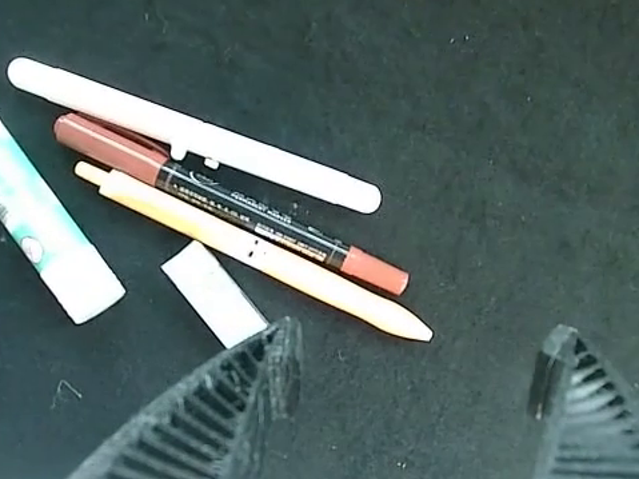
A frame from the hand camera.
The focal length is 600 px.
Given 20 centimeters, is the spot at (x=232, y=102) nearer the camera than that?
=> no
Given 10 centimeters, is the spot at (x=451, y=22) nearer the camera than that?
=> no
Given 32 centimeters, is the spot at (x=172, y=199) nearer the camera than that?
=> yes
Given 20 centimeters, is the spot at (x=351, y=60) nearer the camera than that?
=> no
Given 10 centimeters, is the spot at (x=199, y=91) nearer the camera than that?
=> no
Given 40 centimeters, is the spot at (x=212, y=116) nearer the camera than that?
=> yes
